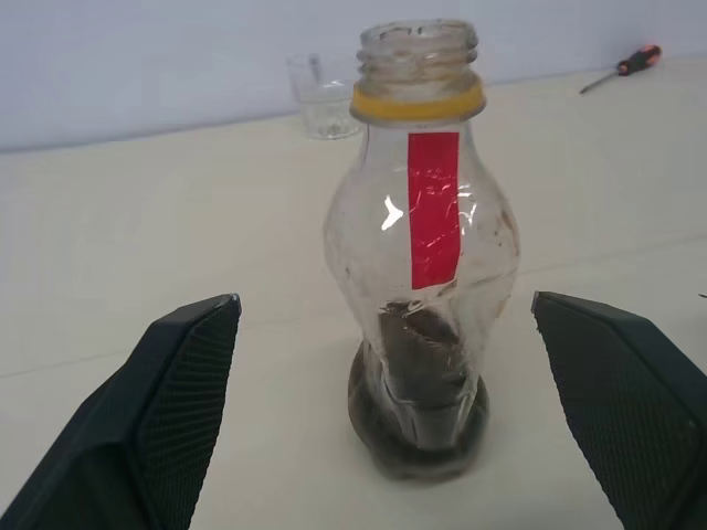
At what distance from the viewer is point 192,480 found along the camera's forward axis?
0.07 metres

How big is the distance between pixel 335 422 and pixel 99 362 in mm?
142

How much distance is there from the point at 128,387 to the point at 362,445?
0.464 feet

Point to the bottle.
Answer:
(420, 266)

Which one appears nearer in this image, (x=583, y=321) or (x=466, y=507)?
(x=583, y=321)

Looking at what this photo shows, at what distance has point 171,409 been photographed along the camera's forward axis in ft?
0.21

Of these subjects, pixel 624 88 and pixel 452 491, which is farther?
pixel 624 88

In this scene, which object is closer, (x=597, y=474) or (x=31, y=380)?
(x=597, y=474)

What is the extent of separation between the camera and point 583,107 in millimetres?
488

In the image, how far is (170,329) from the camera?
76 mm

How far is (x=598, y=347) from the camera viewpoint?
78 millimetres

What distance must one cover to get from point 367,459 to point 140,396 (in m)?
0.14

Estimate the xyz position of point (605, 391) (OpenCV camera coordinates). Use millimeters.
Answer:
(44, 22, 75)

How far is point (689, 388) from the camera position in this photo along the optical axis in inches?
2.43

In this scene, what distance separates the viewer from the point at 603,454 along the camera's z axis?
7.6 centimetres

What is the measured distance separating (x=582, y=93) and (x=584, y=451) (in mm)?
559

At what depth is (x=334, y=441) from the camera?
0.19 metres

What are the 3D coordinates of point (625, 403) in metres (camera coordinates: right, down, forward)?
(0.044, 0.022, 0.070)
